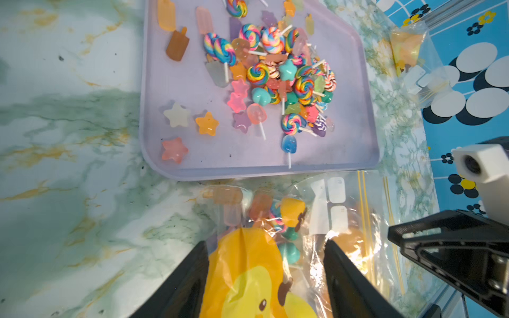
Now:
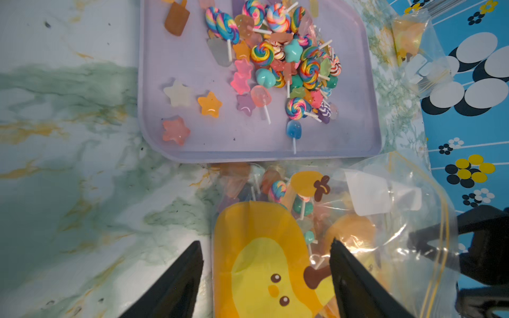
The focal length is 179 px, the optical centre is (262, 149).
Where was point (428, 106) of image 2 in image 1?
[429, 115]
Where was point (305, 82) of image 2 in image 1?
[300, 98]
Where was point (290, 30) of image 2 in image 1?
[285, 51]
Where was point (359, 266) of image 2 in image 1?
on the gripper
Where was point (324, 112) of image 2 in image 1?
[319, 126]
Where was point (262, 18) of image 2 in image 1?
[257, 40]
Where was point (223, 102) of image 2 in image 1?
[219, 121]
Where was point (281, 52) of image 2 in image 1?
[276, 71]
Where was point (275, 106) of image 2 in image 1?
[270, 122]
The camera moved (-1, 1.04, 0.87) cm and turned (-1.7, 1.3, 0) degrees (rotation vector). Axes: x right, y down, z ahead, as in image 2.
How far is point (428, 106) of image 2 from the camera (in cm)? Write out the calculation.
Same point in image 1: (429, 115)
Lens distortion: small
Without the rotation = (429, 115) rotated by (1.7, -1.3, 0) degrees = (423, 110)
Parallax in x = 423 − 428 = -5 px, too small to triangulate
Depth ≈ 61.1 cm
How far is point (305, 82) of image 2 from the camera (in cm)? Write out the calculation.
Same point in image 1: (300, 98)
Lens distortion: small
Without the rotation = (300, 98) rotated by (1.7, -1.3, 0) degrees = (296, 92)
Parallax in y = 92 − 82 = 10 px
Pixels from centre = 92 − 149 = -57 px
Depth = (focal length × move down − pixels from centre × move ahead) / parallax = (179 × 1.04 − (-57) × 0.87) / 10 = (186.16 − (-49.59)) / 10 = 235.75 / 10 = 23.6 cm
